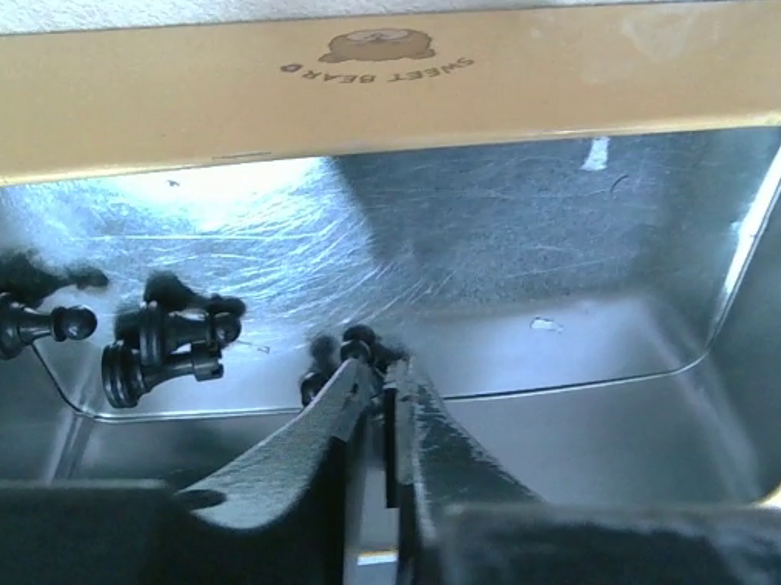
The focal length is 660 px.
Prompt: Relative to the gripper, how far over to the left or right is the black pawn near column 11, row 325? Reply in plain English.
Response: Probably 8.6 cm left.

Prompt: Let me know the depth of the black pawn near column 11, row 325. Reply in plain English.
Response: Close to 15.0 cm.

